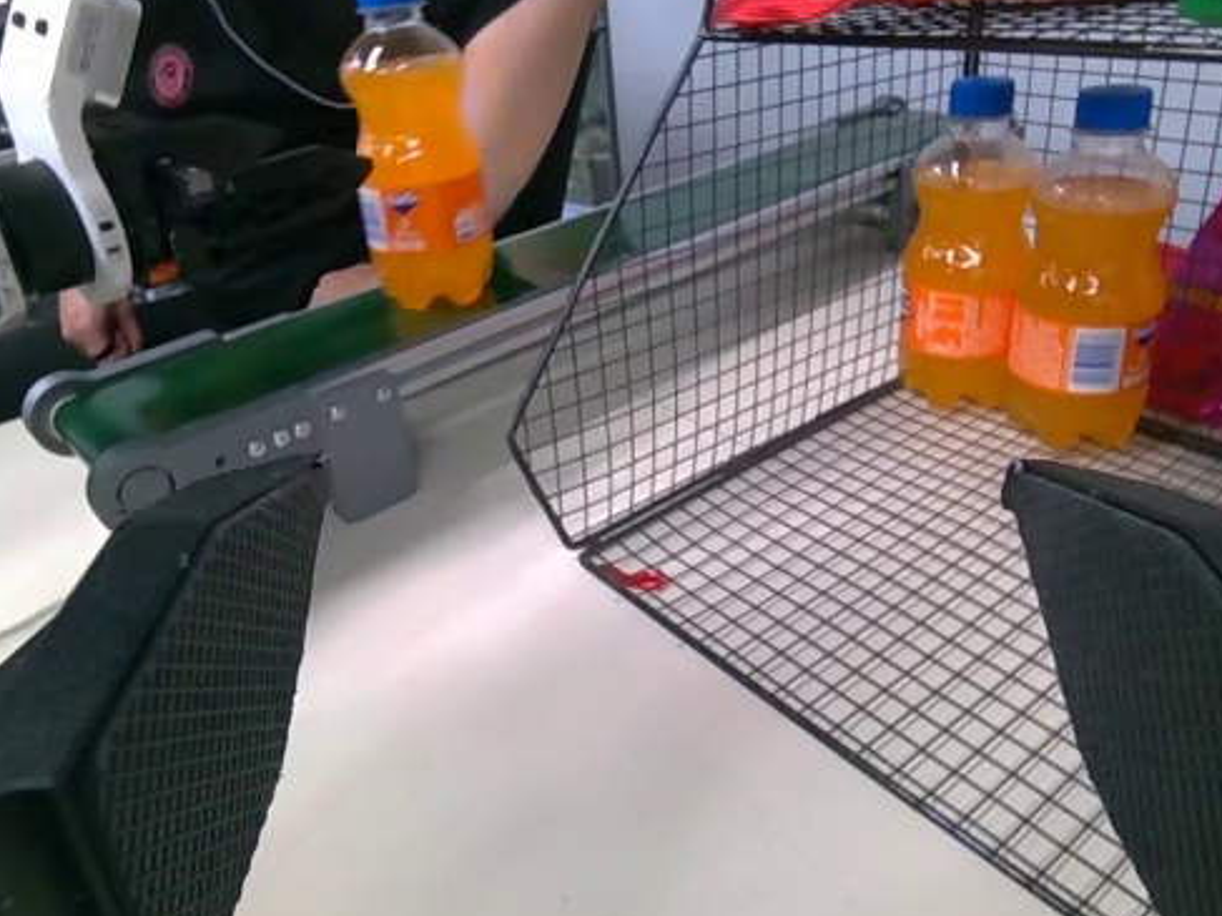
What's the soda bottle near (974, 176)'s width? Roughly is fine. Use a full sentence. To grasp the soda bottle near (974, 176), the gripper must open about 5 cm.
The soda bottle near (974, 176) — real length? Roughly is fine. Use a full sentence. The longest visible dimension of the soda bottle near (974, 176) is 16 cm.
The rack near (716, 435) — depth? Roughly is fine. Use a full sentence. From the viewpoint of this photo, the rack near (716, 435) is 50 cm away.
In this picture, how far from the camera is the soda bottle near (974, 176)? Roughly is fine. Use a full sentence. The soda bottle near (974, 176) is at a depth of 45 cm.
